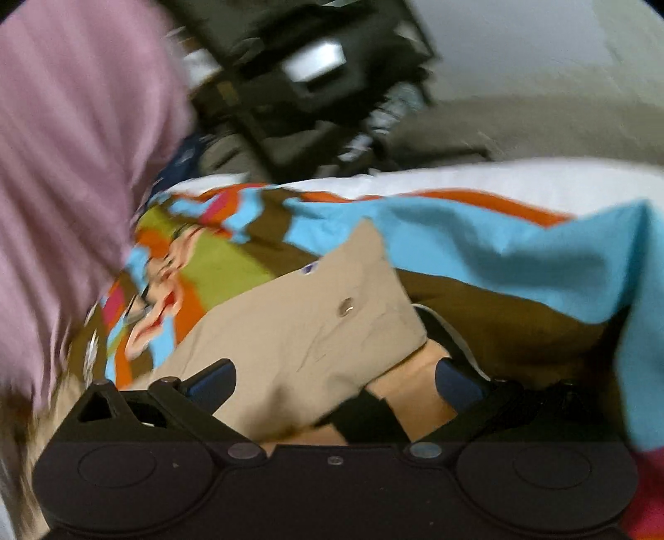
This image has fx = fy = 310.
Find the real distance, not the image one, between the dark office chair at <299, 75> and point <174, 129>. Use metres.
0.833 meters
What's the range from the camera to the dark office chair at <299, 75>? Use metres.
0.544 meters
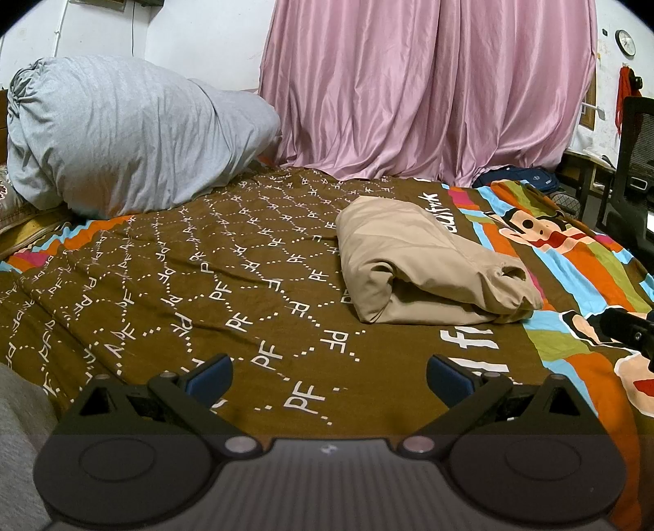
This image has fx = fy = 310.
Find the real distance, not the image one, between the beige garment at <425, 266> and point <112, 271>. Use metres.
0.438 meters
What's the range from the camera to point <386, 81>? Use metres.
1.021 meters
